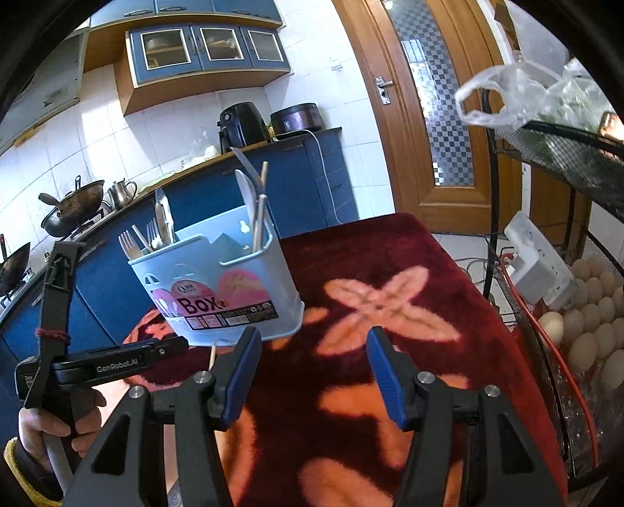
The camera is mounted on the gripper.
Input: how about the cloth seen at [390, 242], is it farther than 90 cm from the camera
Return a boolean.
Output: False
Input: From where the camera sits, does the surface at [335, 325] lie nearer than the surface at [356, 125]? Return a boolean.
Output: True
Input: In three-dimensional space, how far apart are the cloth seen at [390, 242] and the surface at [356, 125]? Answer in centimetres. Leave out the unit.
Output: 130.1
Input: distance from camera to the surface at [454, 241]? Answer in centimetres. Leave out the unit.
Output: 128.9
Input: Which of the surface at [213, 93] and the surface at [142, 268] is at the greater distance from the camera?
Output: surface at [213, 93]
